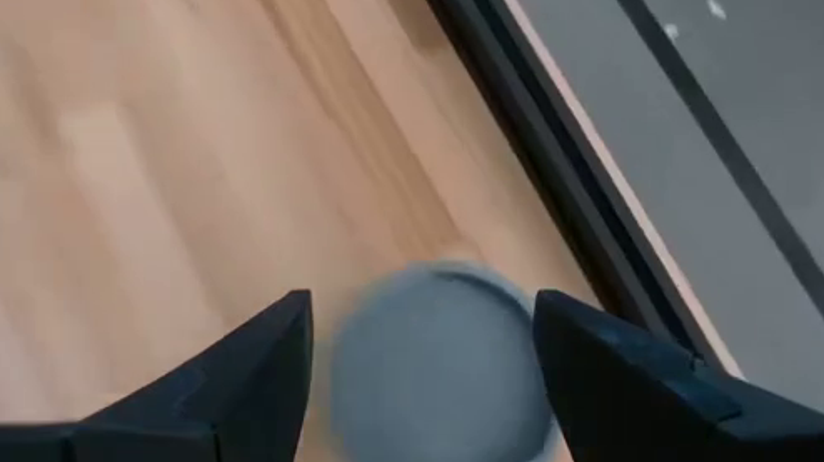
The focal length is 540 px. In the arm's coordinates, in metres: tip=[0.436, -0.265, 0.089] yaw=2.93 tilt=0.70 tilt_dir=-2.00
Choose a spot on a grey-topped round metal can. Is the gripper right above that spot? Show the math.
Grey-topped round metal can: at (437, 386)
Where the gripper would land: (388, 333)
Gap right in the image ≈ 0.013 m
Gap up in the image ≈ -0.014 m
Image right, in the arm's axes = (cos(yaw), sin(yaw)) = (cos(2.93), sin(2.93)) = (-0.978, 0.210)
Image up, in the arm's axes = (-sin(yaw), cos(yaw)) = (-0.210, -0.978)
Move = gap right * image right + gap up * image up = 0.013 * (-0.978, 0.210) + (-0.014) * (-0.210, -0.978) = (-0.010, 0.016) m
Goal = tip + move = (0.436, -0.265) + (-0.010, 0.016) = (0.426, -0.249) m
Distance to move = sqrt((-0.010)^2 + 0.016^2) = 0.019 m
Lined up (within 0.02 m)? 0.019 < 0.02, so yes
